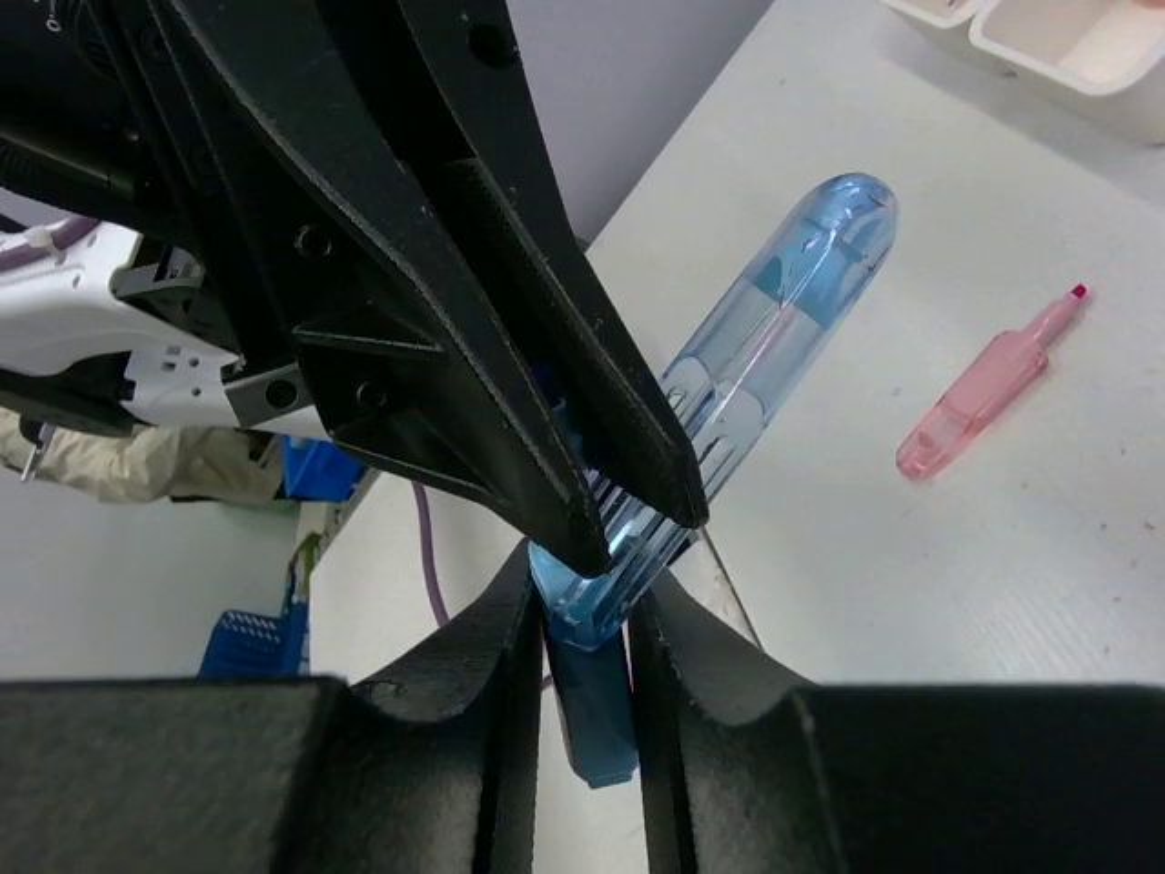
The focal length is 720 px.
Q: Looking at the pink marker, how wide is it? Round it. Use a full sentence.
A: The span of the pink marker from edge to edge is 1 inch.
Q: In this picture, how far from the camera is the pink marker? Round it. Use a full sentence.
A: The distance from the camera to the pink marker is 13 inches.
